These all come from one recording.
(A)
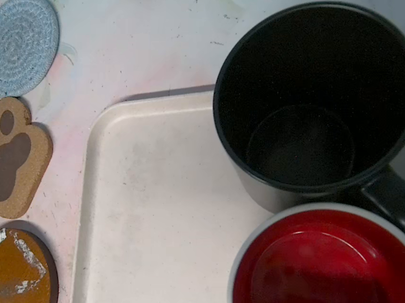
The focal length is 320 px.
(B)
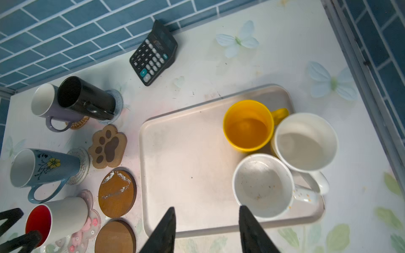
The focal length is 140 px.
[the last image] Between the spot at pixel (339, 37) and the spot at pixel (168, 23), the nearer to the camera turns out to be the spot at pixel (339, 37).
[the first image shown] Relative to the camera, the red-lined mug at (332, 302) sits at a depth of 20 centimeters.
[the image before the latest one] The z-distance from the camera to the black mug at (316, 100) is 24 centimeters.
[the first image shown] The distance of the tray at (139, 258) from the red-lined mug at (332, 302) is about 14 centimeters.
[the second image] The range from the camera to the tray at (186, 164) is 35 centimeters.
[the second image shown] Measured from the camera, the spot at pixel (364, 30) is 32 centimeters away.
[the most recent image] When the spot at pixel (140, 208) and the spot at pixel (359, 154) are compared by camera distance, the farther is the spot at pixel (140, 208).
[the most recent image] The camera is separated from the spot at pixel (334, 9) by 35 centimeters.
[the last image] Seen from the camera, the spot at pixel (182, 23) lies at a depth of 45 centimeters.
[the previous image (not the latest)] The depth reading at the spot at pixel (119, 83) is 30 centimeters.
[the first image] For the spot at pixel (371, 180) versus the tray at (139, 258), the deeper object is the tray at (139, 258).
